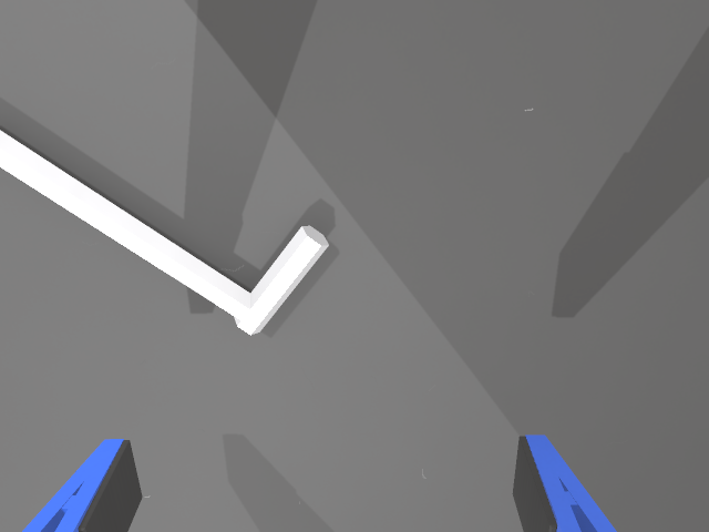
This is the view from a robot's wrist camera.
Input: How far does the hex key at (165,251) sit from the spot at (589,296)? Tell me briefly.
Output: Somewhere around 10.5 cm.
Input: Camera distance of the hex key at (165,251)? Tell me briefly.
Output: Close to 14.6 cm.
Input: What's the camera depth reading for the spot at (43,20)? Answer in a sentence.
Output: I'd estimate 13.2 cm.
Input: Need depth of the spot at (589,296) from the camera. Answer in a sentence.
Output: It's 15.5 cm away.
Input: Please tell me the depth of the spot at (184,264) as seen from the camera. Answer in a sentence.
Output: I'd say 14.7 cm.
Input: What's the z-distance of the spot at (113,129) from the camera? Tell me briefly.
Output: Approximately 14.1 cm.
Input: Checking: how far is the spot at (315,67) from my camera right now? Tell me briefly.
Output: 13.4 cm or so.
